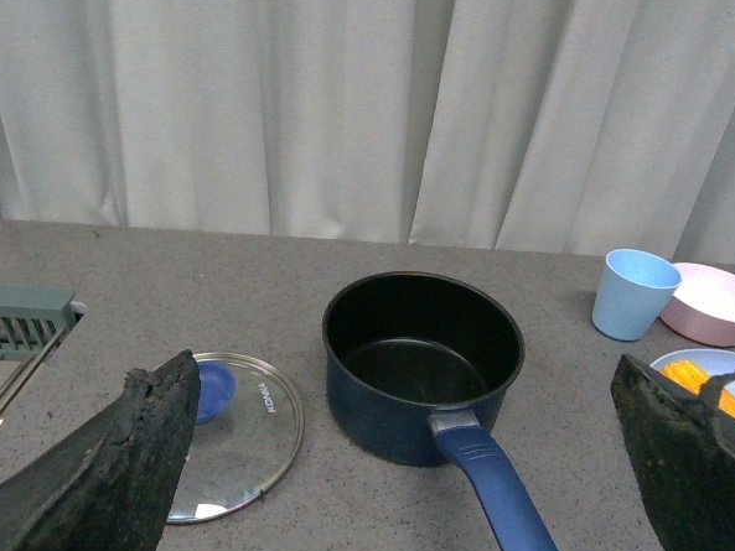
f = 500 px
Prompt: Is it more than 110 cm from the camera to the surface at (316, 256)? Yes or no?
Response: no

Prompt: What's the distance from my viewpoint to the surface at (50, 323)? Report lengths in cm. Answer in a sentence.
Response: The camera sees the surface at (50, 323) at a depth of 55.6 cm.

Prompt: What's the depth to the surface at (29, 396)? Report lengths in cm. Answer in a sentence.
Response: The surface at (29, 396) sits 43.8 cm from the camera.

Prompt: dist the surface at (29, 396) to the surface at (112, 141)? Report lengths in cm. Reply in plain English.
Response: Straight-line distance, the surface at (29, 396) to the surface at (112, 141): 36.0 cm.

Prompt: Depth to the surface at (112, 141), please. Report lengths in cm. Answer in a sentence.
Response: The estimated depth of the surface at (112, 141) from the camera is 65.0 cm.

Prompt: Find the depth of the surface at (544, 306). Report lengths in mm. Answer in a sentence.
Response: In this image, the depth of the surface at (544, 306) is roughly 613 mm.

